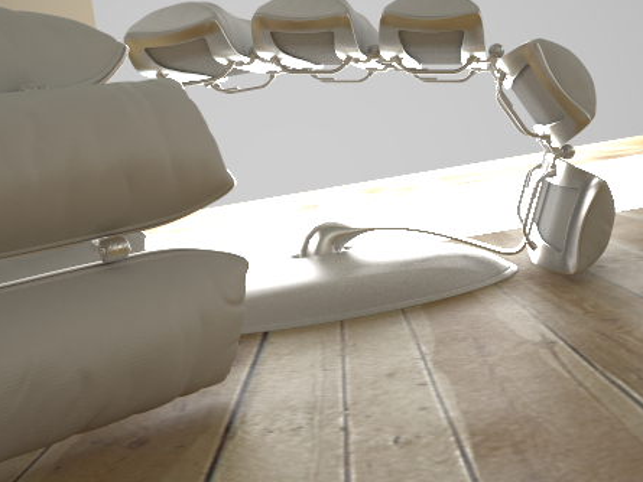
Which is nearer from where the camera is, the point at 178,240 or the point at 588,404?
the point at 588,404

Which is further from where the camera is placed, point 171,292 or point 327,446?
point 171,292

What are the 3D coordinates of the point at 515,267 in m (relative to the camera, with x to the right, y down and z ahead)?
(0.27, 0.04, 1.82)

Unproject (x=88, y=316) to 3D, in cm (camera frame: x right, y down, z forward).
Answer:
(-18, 6, 102)

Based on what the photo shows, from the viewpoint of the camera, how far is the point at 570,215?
156 cm

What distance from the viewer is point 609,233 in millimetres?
1566

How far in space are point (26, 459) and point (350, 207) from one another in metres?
3.59

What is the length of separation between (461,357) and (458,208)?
2.27 m

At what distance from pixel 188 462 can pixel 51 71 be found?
0.41 m

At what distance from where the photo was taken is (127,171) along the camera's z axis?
1050 mm

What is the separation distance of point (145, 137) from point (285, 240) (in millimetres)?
2283

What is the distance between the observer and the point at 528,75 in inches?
61.5

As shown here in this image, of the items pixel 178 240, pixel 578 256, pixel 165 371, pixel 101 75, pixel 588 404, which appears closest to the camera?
pixel 588 404

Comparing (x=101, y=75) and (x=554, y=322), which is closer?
(x=101, y=75)

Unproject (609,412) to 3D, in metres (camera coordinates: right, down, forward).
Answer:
(0.20, 0.12, 0.89)

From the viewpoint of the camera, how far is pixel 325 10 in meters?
1.56

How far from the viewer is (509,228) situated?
2.53 meters

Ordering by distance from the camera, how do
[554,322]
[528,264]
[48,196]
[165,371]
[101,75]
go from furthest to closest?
1. [528,264]
2. [554,322]
3. [101,75]
4. [165,371]
5. [48,196]

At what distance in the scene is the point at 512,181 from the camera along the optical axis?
4512 millimetres

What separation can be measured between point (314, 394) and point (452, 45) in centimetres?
62

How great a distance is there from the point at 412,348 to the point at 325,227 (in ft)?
1.85

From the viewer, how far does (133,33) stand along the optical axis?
1584 millimetres

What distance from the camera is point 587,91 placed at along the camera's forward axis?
5.05ft
